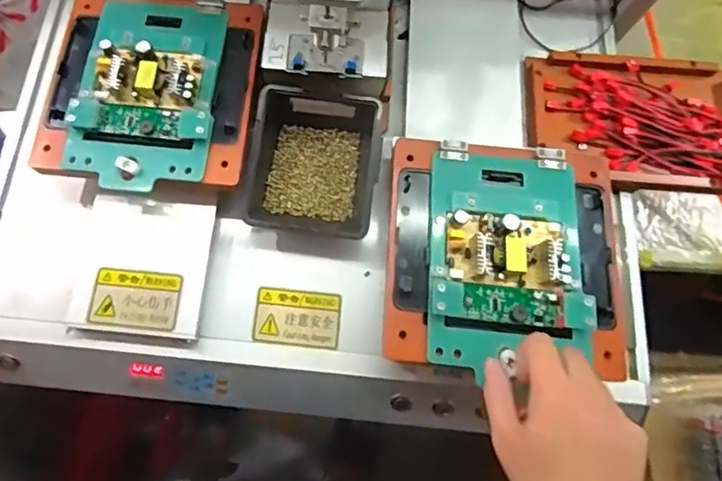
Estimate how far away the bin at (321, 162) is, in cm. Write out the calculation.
Endpoints: (321, 91), (301, 231)
Real size ≈ 14.2 cm
Size in pixels = √((321 - 301)² + (231 - 91)²) = 141 px
Focal length ≈ 560 px
Depth = focal length · real size / size in pixels = 560 · 14.2 / 141 = 56.4 cm
